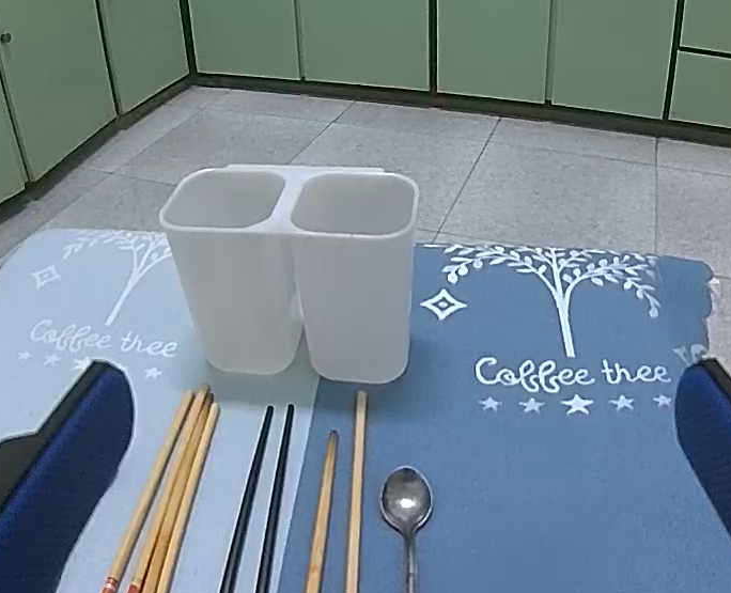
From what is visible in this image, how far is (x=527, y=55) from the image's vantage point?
180.5 centimetres

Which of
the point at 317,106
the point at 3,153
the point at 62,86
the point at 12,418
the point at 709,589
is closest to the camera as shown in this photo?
the point at 709,589

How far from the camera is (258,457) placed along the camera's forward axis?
387 millimetres

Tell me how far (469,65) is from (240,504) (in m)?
1.787

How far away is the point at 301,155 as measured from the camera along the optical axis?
1.831 meters

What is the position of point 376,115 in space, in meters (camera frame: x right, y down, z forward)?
(0.033, -0.570, 2.020)

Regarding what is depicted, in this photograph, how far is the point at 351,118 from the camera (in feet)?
6.602

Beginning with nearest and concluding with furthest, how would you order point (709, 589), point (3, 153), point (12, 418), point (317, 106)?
point (709, 589) → point (12, 418) → point (3, 153) → point (317, 106)

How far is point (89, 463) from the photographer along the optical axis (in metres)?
0.097

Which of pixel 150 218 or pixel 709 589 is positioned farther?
pixel 150 218

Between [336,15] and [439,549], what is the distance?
1.931 meters

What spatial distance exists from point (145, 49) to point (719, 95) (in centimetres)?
184.6

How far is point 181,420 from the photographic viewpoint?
0.411 m

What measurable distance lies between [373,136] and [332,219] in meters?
1.555

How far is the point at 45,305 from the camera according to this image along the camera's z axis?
507 mm

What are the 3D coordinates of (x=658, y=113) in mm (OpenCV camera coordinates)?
(874, -523, 1755)

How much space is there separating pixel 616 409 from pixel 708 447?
319 millimetres

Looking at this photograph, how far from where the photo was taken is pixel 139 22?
6.404ft

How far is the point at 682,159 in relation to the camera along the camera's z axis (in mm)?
1693

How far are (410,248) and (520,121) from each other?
170.1 centimetres

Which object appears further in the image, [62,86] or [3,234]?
[62,86]

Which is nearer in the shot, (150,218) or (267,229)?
(267,229)

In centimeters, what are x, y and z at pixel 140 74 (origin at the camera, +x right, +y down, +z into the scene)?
(-77.3, -72.5, 203.3)
